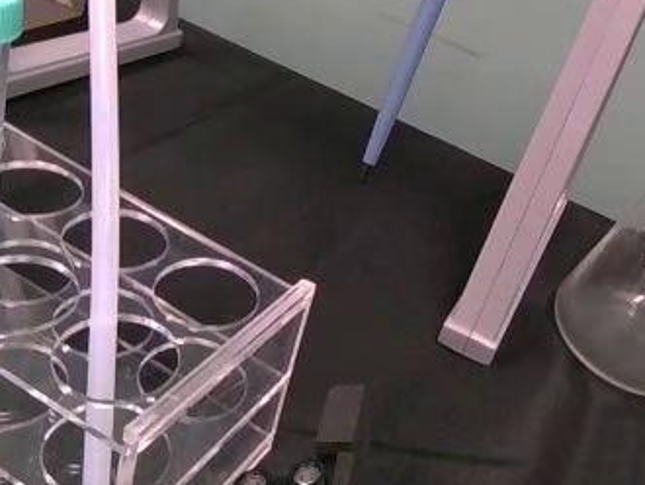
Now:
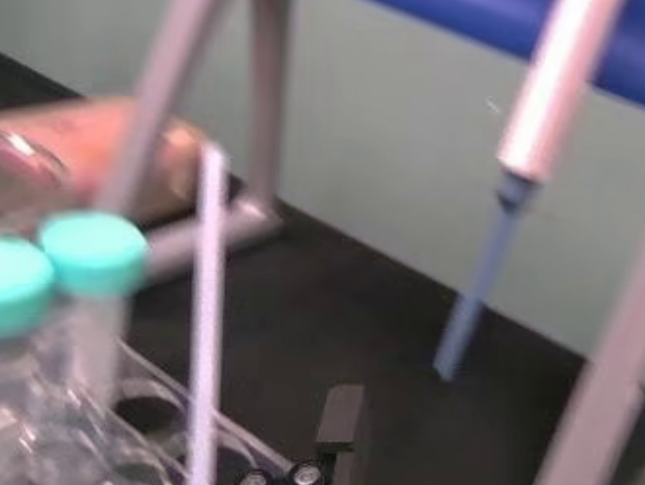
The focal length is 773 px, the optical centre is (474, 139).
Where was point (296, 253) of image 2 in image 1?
[199, 66]
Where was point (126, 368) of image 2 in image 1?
[12, 150]
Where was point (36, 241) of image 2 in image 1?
out of view
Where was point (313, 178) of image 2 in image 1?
[218, 16]
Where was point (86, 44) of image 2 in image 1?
out of view
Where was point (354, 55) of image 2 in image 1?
out of view
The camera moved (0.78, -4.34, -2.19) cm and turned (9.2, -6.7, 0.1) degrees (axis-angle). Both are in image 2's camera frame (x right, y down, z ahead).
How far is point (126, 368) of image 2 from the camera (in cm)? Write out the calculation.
Match in image 1: (12, 150)
Lens distortion: small
With the camera's turn undone = (12, 150) rotated by (-9.2, 6.7, -0.1) degrees = (122, 272)
Disparity in y = 272 - 368 = -96 px
Pixels from centre = 272 - 139 = 133 px
Depth = (focal length · move down - pixels from centre · move ahead) / disparity = (773 · (-4.34) - 133 · (-2.19)) / (-96) = (-3354.82 - (-291.27)) / (-96) = -3063.55 / (-96) = 31.9 cm
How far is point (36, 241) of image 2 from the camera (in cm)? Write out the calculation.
Match in image 1: out of view, so can't triangulate
Depth by eye ≈ 27.9 cm
